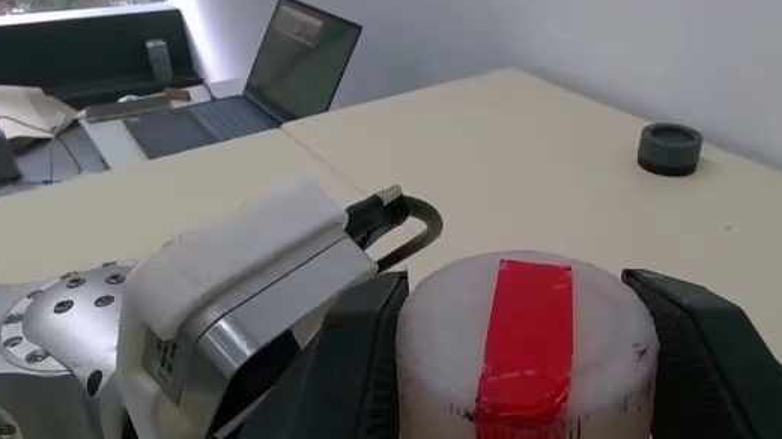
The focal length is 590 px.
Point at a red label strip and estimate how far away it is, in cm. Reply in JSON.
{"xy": [528, 355], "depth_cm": 7.6}
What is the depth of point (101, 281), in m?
0.20
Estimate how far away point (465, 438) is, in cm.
7.4
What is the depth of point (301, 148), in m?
0.66
